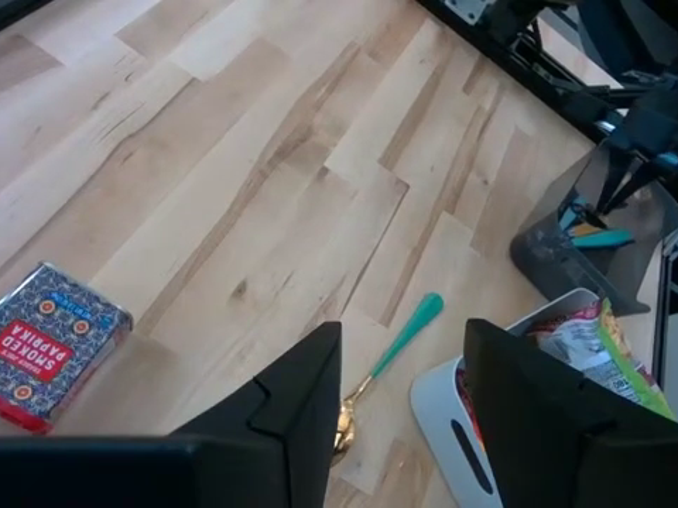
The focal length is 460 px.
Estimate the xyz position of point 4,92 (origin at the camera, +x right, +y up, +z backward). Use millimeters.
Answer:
(-258, 125, -367)

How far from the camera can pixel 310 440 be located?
2.79 inches

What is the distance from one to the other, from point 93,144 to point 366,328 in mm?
270

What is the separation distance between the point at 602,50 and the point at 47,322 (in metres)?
1.832

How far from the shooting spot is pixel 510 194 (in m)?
0.538

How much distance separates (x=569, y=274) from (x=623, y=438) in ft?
1.471

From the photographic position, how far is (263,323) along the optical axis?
0.371 m

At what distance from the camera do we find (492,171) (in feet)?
1.774

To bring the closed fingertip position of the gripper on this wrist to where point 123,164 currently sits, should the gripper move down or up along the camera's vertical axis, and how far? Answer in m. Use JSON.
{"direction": "up", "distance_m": 0.093}

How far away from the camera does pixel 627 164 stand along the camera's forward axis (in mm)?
453

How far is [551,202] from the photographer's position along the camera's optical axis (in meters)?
0.517

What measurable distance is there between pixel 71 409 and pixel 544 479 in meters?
0.319

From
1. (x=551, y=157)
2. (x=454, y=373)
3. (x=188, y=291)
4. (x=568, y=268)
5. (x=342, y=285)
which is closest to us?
(x=454, y=373)

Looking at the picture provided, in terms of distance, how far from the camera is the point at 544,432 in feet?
0.222

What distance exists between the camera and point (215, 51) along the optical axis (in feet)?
1.495

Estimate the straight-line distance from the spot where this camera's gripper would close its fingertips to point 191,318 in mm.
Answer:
277

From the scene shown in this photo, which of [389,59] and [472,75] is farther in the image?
[472,75]

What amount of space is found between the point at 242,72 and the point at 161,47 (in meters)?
0.075

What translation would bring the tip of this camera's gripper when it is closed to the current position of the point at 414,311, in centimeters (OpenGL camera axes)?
(5.5, -3.4, -31.8)

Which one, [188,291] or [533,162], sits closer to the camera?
[188,291]

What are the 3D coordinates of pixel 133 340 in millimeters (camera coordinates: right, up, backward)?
(-146, -62, -333)

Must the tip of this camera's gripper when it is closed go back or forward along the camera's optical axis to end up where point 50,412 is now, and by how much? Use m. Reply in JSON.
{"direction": "forward", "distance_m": 0.155}

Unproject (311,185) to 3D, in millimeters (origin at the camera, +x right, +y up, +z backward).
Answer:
(-26, 65, -438)

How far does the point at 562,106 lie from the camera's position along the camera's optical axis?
0.627 m

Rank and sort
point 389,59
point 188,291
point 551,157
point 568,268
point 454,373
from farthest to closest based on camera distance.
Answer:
point 551,157, point 389,59, point 568,268, point 188,291, point 454,373

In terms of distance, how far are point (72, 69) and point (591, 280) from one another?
0.510 metres

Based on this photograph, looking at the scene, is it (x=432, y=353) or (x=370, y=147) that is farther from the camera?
(x=370, y=147)
